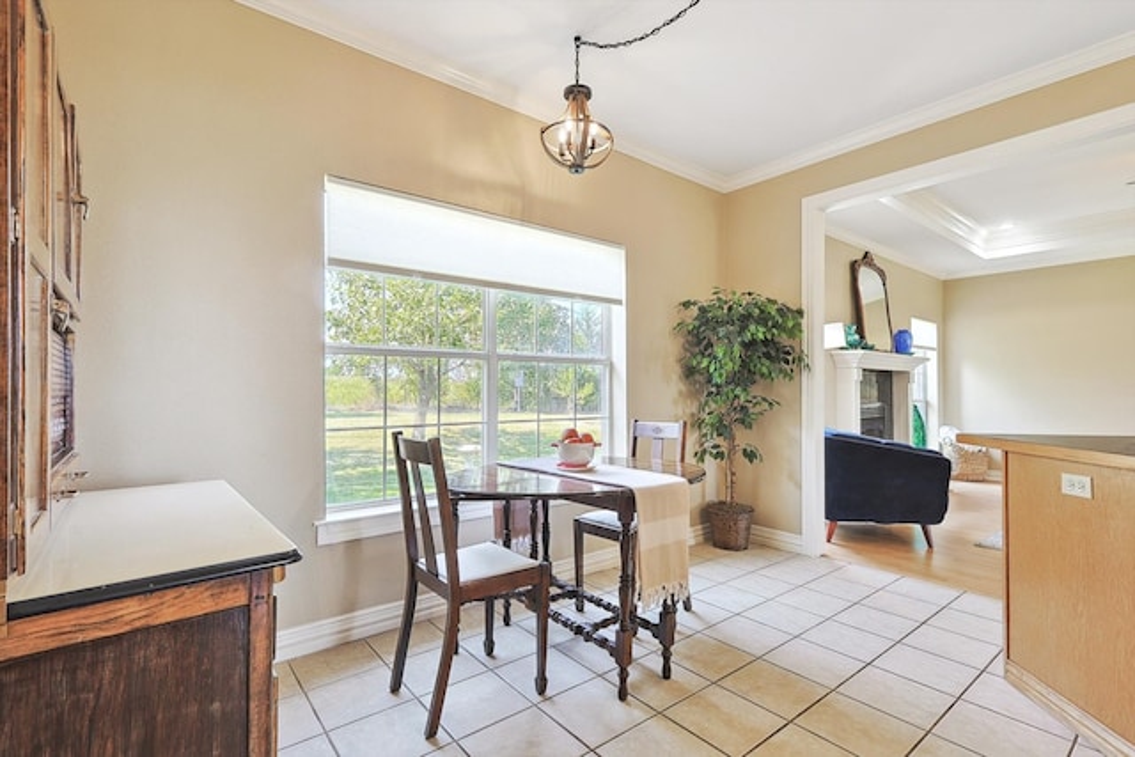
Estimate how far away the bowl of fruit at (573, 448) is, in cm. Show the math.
Edges: (553, 444), (598, 444)
True size ≈ 20.7 cm
Apparent size = 598 - 553 = 45 px
Focal length ≈ 550 px
Depth = focal length × true size / apparent size = 550 × 20.7 / 45 = 253.0 cm
